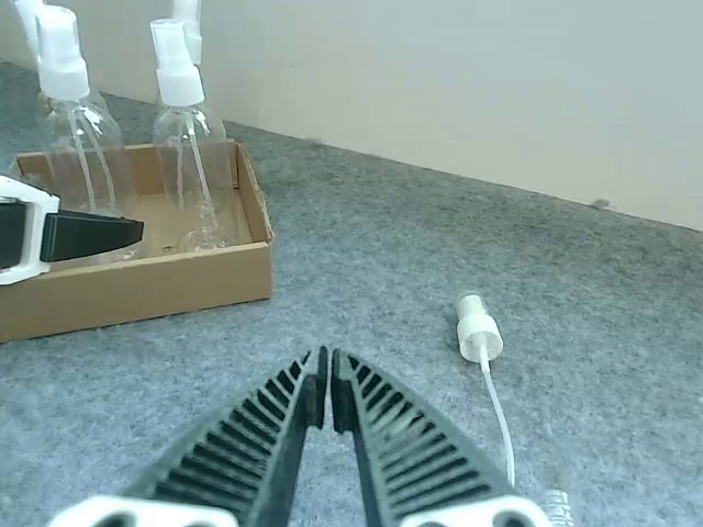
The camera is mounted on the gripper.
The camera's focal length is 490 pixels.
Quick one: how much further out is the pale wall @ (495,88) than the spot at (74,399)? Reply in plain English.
About 16.2 centimetres.

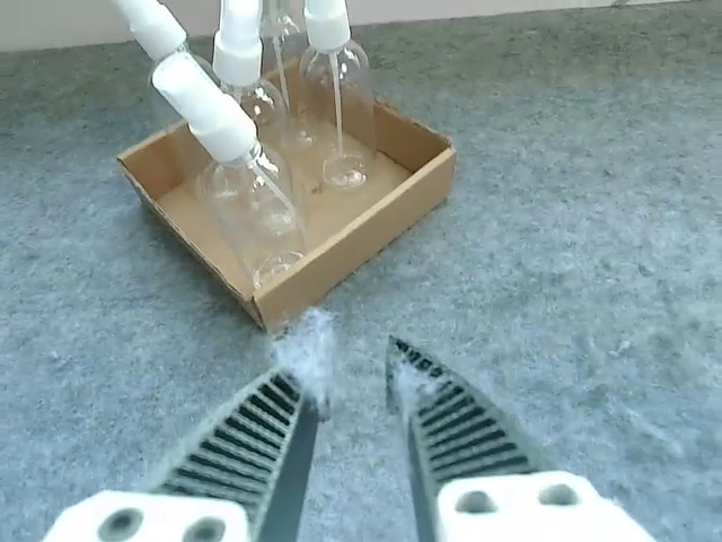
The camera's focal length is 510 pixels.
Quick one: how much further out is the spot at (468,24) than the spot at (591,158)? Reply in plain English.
About 8.5 centimetres.

